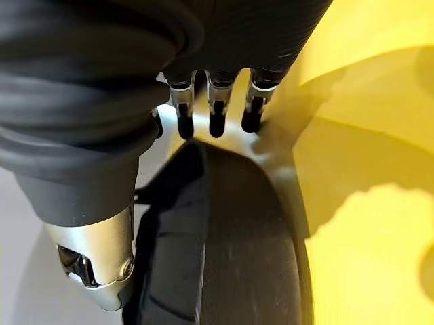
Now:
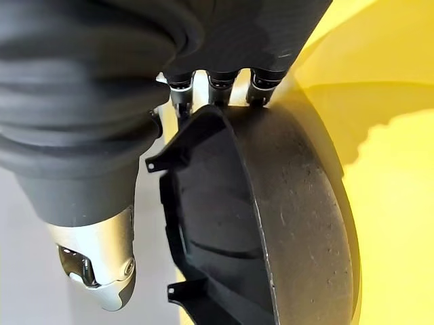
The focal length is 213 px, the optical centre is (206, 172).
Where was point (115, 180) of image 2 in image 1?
on the gripper
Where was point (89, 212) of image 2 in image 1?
on the gripper
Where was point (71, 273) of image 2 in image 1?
on the gripper
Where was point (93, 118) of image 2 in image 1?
on the gripper
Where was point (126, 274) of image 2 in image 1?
on the gripper
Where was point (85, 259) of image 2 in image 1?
on the gripper
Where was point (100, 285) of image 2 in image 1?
on the gripper
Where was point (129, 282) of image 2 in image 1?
on the gripper
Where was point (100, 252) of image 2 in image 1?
on the gripper
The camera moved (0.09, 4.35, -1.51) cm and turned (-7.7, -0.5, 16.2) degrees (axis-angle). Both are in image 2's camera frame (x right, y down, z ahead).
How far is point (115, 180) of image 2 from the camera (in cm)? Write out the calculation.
In image 1: it moves with the camera, so can't triangulate
Depth ≈ 6.5 cm
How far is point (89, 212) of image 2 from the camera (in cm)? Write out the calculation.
In image 1: it moves with the camera, so can't triangulate
Depth ≈ 6.8 cm
